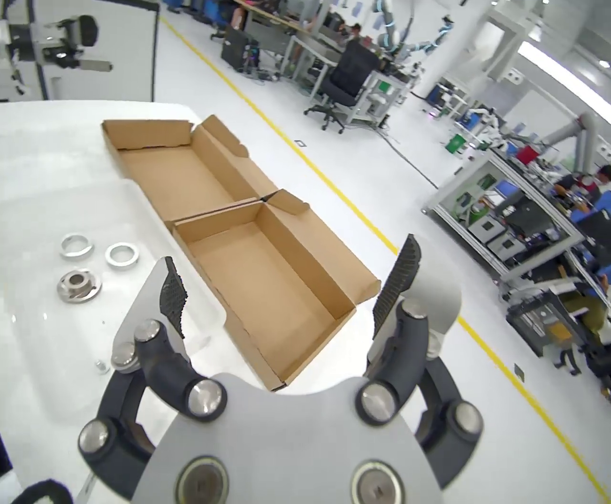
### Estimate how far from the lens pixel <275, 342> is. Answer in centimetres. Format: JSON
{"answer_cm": 41.6}

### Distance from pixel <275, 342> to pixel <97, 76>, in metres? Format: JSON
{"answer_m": 1.040}

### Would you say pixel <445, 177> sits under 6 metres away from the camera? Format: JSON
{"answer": true}

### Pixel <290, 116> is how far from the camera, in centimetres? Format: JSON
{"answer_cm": 289.9}

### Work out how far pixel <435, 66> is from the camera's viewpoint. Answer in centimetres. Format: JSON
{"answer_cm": 485.0}

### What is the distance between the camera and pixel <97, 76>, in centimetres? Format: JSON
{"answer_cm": 74.3}

